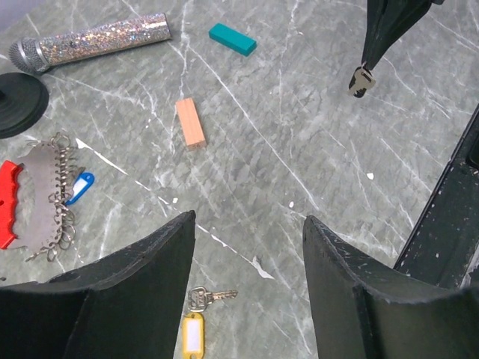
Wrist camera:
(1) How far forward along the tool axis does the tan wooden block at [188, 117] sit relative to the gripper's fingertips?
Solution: 0.258 metres
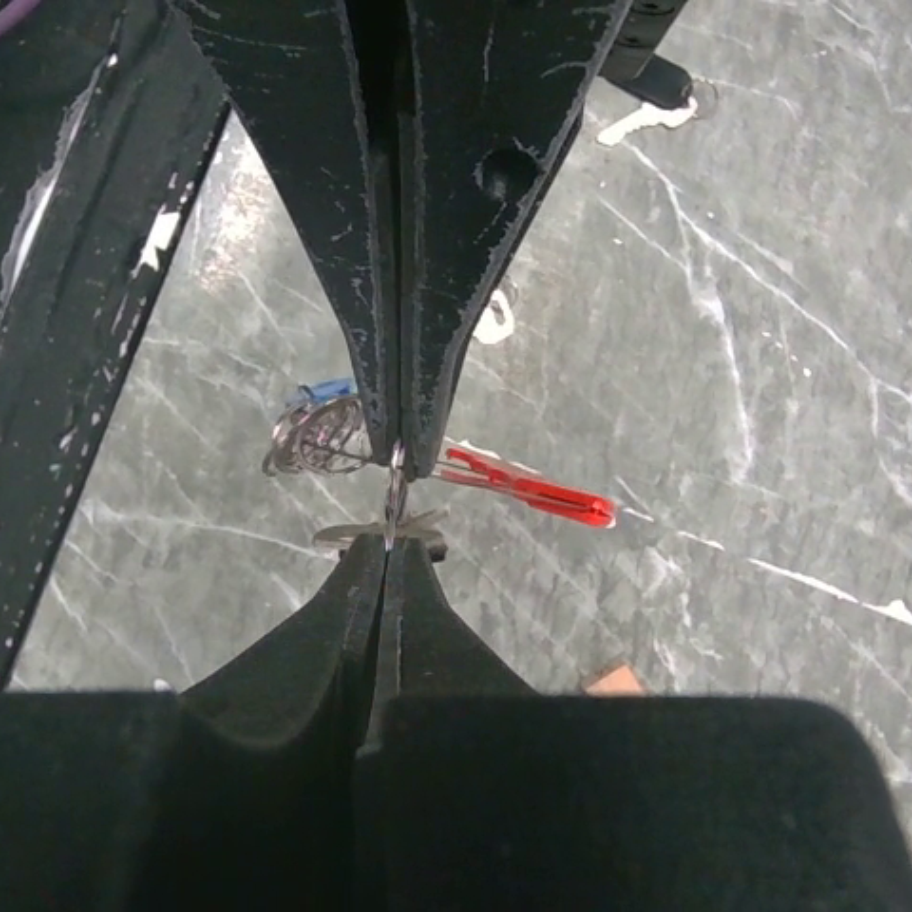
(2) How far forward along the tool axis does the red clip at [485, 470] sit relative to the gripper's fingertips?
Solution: 0.183 metres
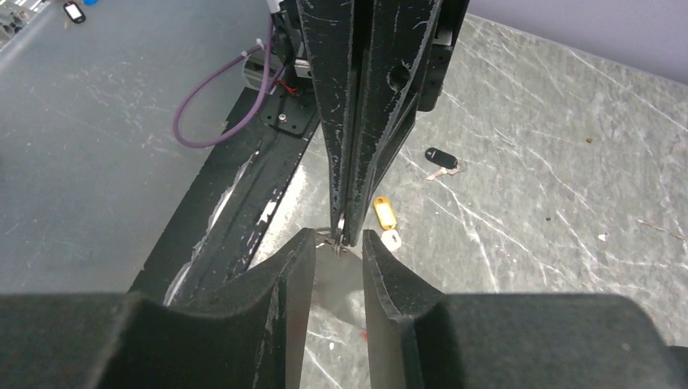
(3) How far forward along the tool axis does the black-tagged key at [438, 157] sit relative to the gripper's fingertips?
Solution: 0.291 metres
